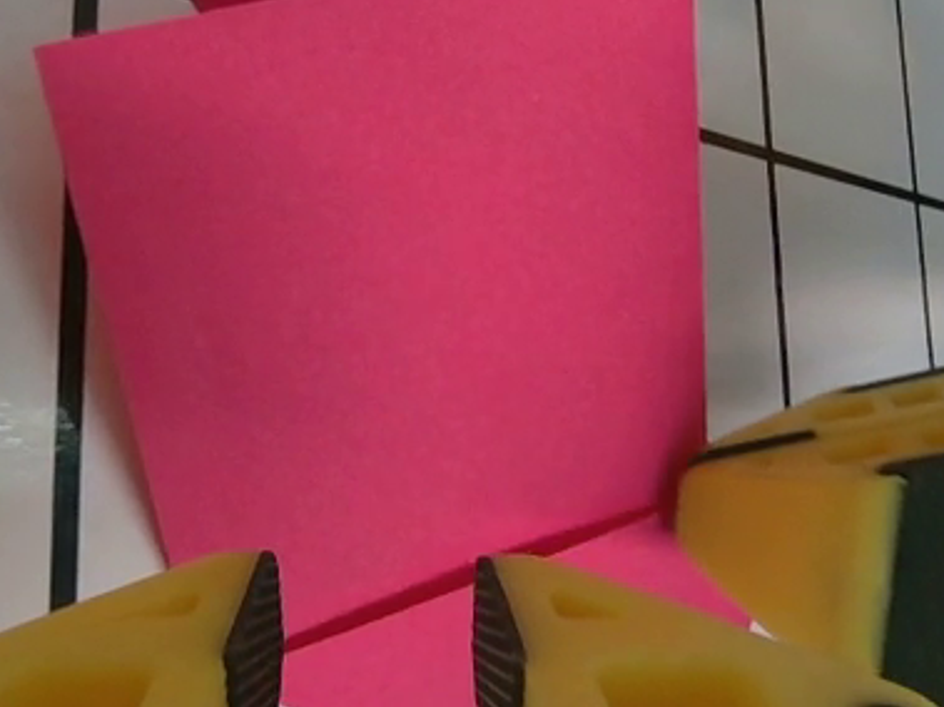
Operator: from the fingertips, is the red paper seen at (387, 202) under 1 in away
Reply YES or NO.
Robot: NO.
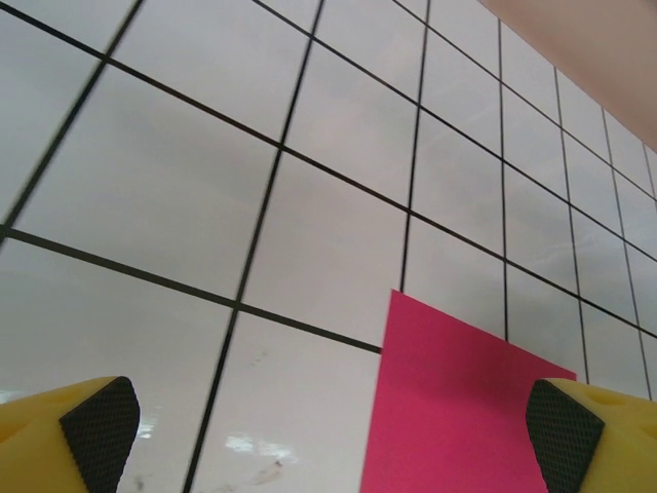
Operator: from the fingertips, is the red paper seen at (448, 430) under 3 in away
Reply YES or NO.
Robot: NO.
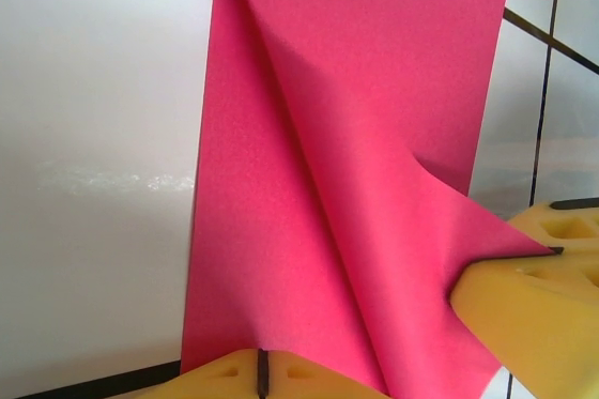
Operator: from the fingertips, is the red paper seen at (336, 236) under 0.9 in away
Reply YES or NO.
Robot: NO.
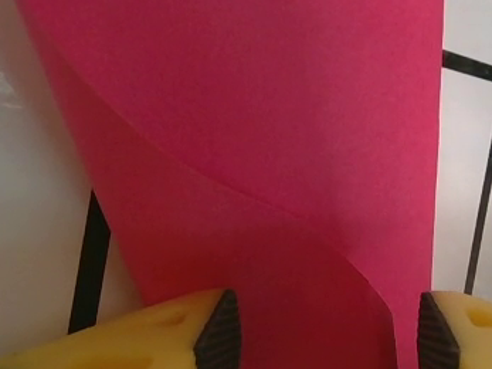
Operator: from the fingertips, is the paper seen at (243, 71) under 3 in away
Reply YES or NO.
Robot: YES.
